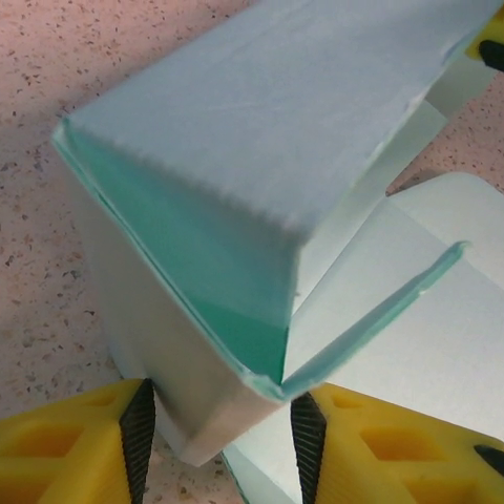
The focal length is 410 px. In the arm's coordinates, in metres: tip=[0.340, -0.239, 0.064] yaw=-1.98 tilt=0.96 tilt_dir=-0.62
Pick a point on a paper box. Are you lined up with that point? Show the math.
Paper box: pixel (228, 210)
Spot straight below the gripper: (179, 417)
Error right in the image ~ -0.017 m (as if seen from straight overhead; perspective puts the point's pixel right of the landing spot)
Error up in the image ~ 0.013 m
Image right, in the arm's axes = (cos(yaw), sin(yaw)) = (cos(-1.98), sin(-1.98)) = (-0.398, -0.917)
Image up, in the arm's axes = (-sin(yaw), cos(yaw)) = (0.917, -0.398)
Move = error right * image right + error up * image up = -0.017 * (-0.398, -0.917) + 0.013 * (0.917, -0.398) = (0.019, 0.010) m
Target = tip + move = (0.340, -0.239) + (0.019, 0.010) = (0.359, -0.229) m
Distance to move = sqrt(0.019**2 + 0.010**2) = 0.021 m
Lined up (within 0.02 m)? 0.021 >= 0.02, so no
